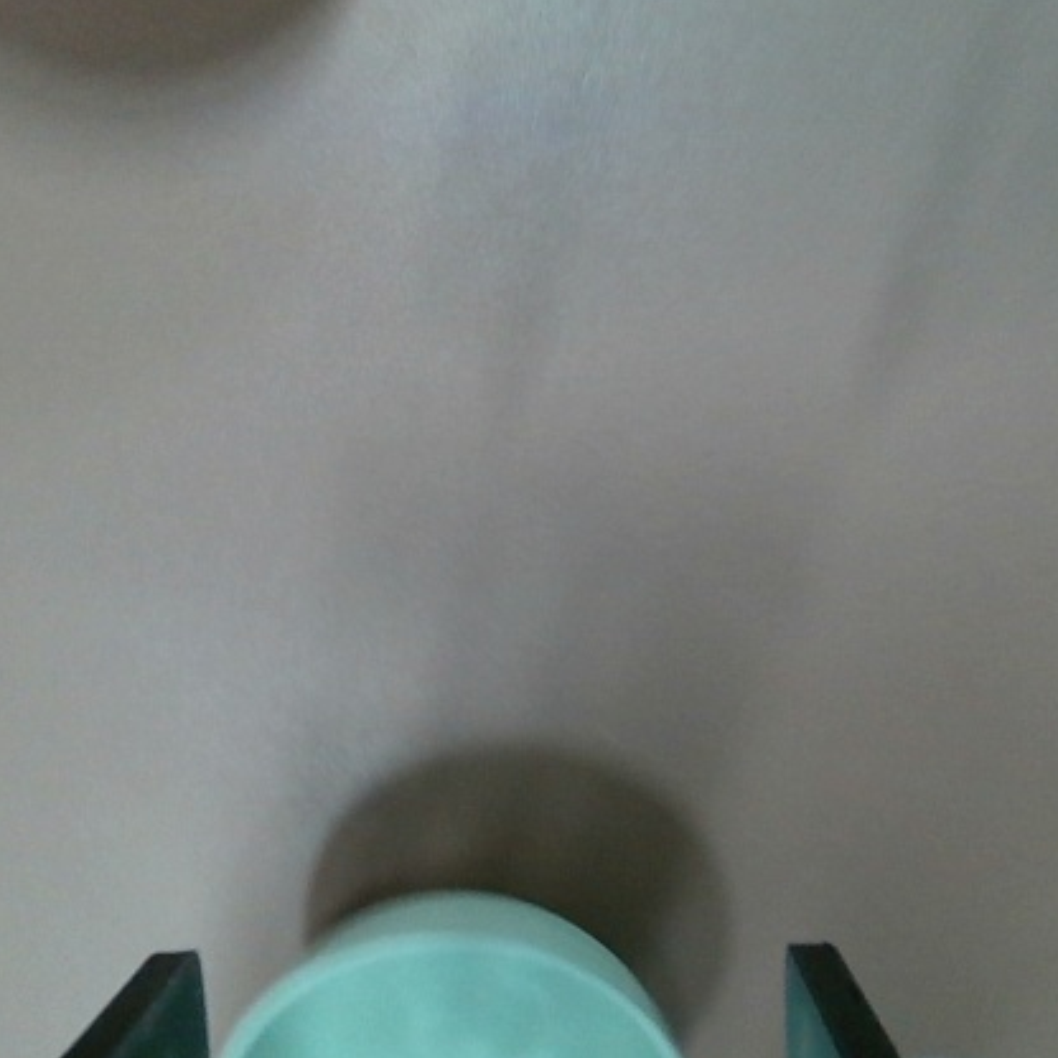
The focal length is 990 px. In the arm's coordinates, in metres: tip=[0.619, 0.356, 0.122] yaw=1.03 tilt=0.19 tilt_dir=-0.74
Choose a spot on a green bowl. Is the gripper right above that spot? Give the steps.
Green bowl: pixel (466, 1056)
Going straight down, the gripper lands at: (541, 672)
Error right in the image ≈ -0.023 m
Error up in the image ≈ -0.114 m
Image right, in the arm's axes = (cos(yaw), sin(yaw)) = (cos(1.03), sin(1.03)) = (0.515, 0.857)
Image up, in the arm's axes = (-sin(yaw), cos(yaw)) = (-0.857, 0.515)
Move = error right × image right + error up × image up = -0.023 × (0.515, 0.857) + (-0.114) × (-0.857, 0.515) = (0.086, -0.078) m
Goal = tip + move = (0.619, 0.356) + (0.086, -0.078) = (0.705, 0.278) m
Length of the move = √(0.086² + (-0.078)²) = 0.116 m
Lined up (within 0.02 m)? 0.116 ≥ 0.02, so no
